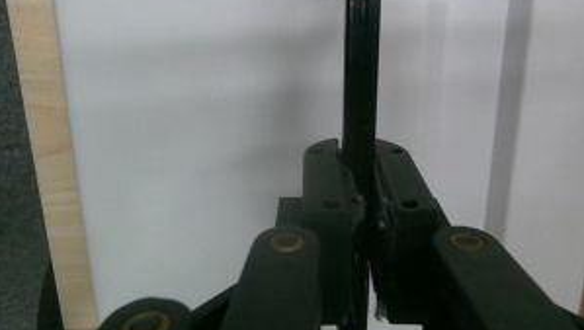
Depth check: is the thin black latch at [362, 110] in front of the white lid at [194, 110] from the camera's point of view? Yes
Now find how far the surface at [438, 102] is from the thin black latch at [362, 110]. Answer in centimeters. 8.6 centimeters
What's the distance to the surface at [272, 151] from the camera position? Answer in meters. 0.164 meters
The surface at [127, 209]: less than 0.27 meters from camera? Yes
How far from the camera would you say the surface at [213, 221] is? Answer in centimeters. 17.3 centimeters
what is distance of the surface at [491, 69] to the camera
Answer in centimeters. 15.9 centimeters
